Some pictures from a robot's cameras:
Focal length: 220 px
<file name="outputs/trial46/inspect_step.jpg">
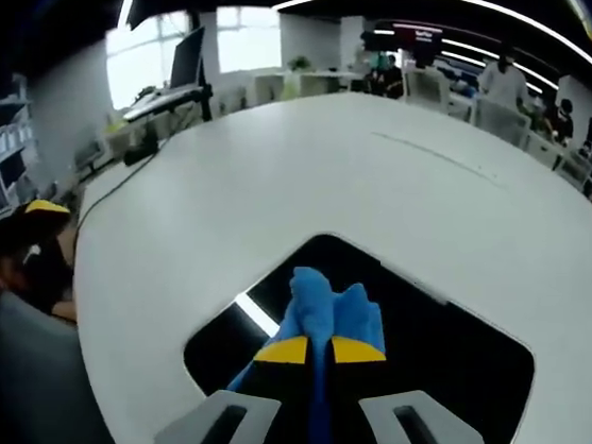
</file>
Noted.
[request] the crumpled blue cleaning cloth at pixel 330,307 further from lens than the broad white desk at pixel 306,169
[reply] no
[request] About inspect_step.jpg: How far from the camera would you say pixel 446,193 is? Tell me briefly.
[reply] 248 mm from the camera.
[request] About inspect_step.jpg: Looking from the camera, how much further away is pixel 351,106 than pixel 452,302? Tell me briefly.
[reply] 522 mm behind.
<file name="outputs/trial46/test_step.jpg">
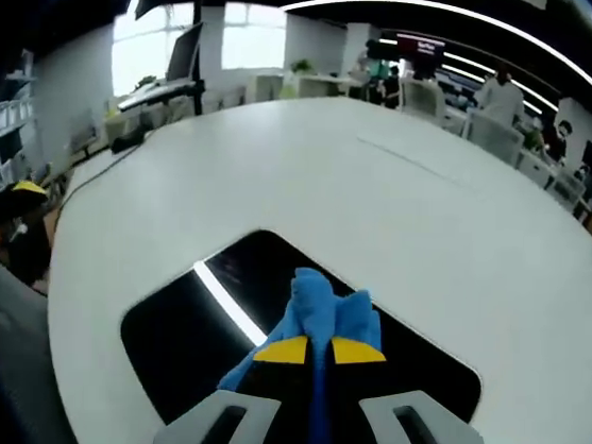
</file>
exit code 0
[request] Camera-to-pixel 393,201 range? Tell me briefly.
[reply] Somewhere near 257 mm.
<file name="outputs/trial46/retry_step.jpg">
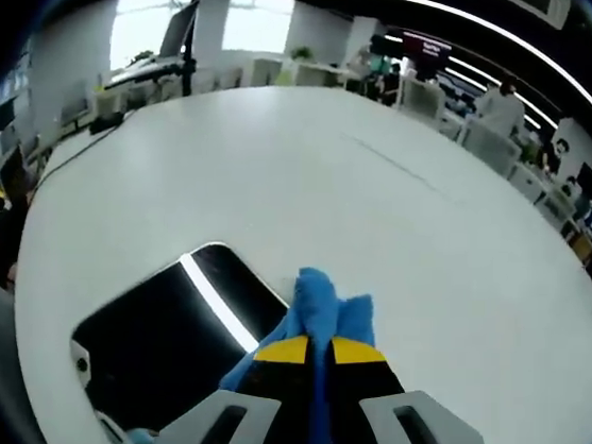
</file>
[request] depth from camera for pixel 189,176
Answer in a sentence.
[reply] It's about 237 mm away.
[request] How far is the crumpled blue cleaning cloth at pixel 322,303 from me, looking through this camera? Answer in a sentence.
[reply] I'd say 113 mm.
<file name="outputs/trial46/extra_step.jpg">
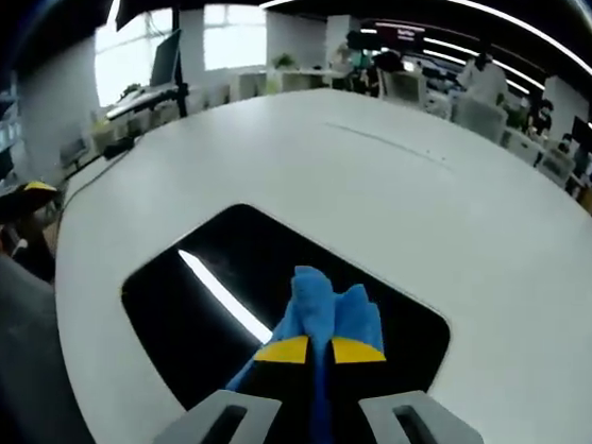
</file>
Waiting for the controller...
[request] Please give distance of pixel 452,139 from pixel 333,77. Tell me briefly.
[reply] roughly 3627 mm
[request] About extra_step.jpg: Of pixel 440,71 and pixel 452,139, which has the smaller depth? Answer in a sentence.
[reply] I'd say pixel 452,139.
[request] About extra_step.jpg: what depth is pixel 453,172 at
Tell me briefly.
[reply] Depth: 316 mm.
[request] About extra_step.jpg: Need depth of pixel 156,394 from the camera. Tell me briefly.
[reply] Approximately 91 mm.
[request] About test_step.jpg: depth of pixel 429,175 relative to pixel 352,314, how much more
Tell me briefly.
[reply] Something like 217 mm.
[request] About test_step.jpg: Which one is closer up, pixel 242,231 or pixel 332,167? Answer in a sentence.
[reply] That would be pixel 242,231.
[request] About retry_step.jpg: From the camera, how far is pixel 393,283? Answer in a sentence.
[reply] It's about 169 mm away.
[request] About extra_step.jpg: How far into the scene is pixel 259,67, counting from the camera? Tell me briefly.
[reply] Approximately 4451 mm.
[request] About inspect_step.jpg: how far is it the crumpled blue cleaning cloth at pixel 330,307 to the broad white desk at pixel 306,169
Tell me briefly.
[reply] Looks like 222 mm.
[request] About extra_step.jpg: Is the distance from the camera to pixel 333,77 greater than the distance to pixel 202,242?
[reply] yes
